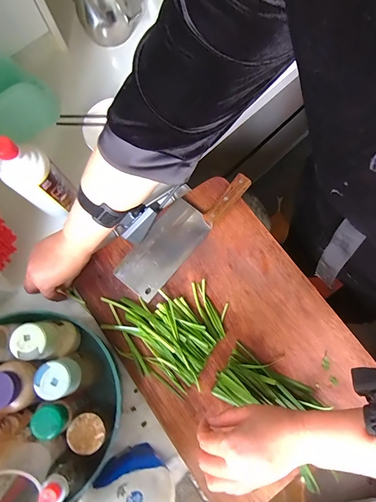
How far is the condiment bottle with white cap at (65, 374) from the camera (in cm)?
44.7
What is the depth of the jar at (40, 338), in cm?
46.1
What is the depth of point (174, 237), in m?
0.56
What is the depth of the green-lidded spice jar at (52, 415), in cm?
44.2
